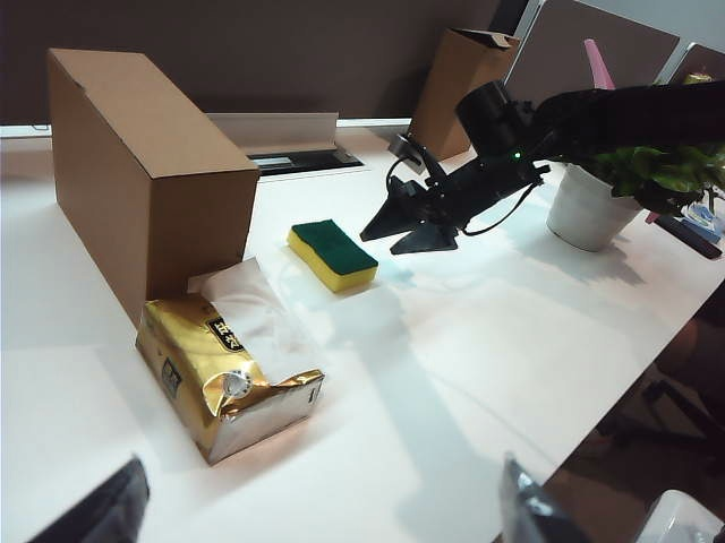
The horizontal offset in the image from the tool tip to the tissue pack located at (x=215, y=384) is 111 millimeters left.
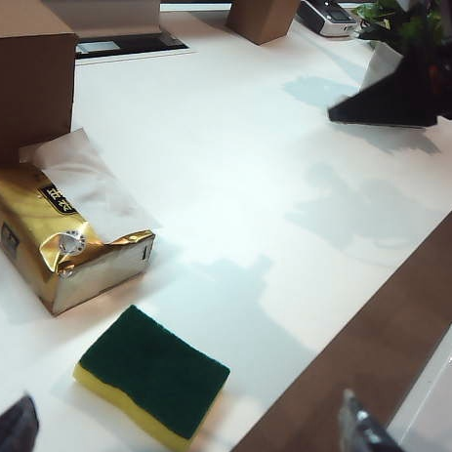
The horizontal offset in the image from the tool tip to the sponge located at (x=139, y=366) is 64 millimeters left.
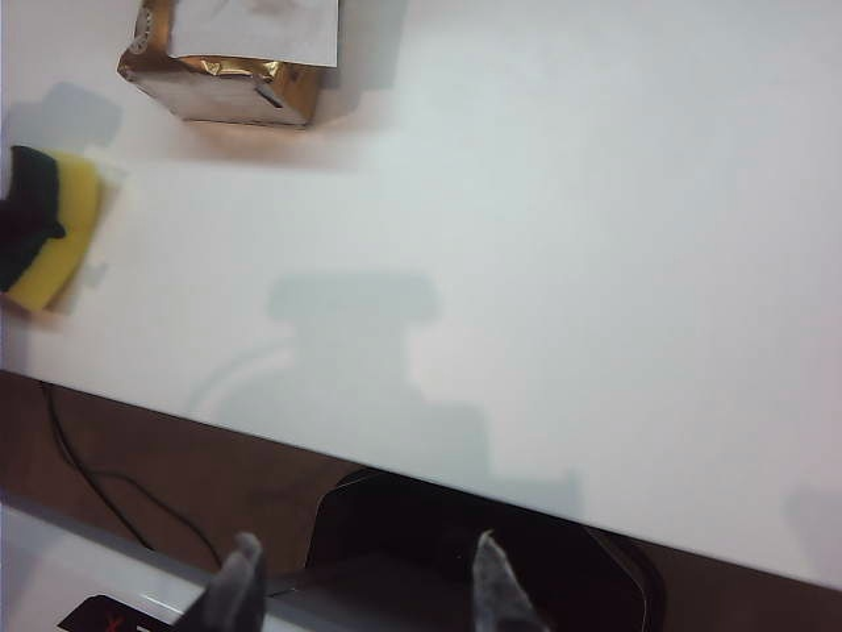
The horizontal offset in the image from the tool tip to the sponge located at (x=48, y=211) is 237 millimeters left.
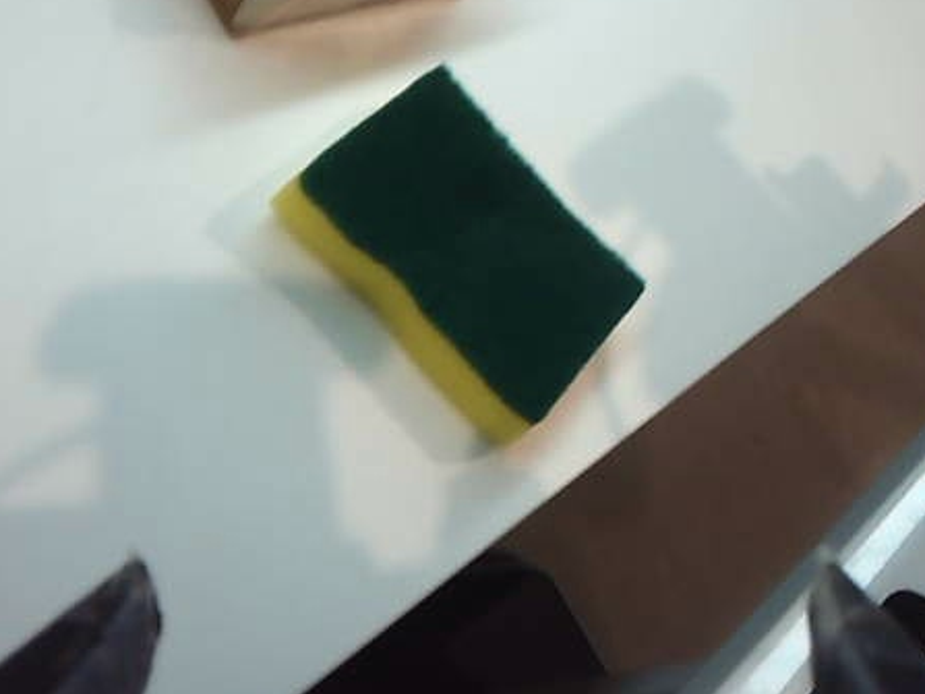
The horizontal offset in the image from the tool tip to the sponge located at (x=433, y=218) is 35 millimeters left.
